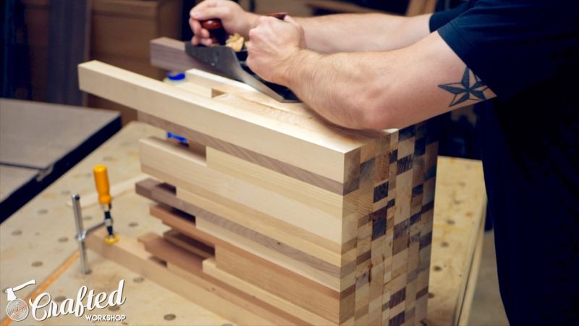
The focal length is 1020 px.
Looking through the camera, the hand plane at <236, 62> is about 2.15m away.
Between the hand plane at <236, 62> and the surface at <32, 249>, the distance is 0.63m.
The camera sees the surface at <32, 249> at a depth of 2.29m.
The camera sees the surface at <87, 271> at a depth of 2.22m.
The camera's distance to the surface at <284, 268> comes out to 1.94m.
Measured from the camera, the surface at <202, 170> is 2.01m away.
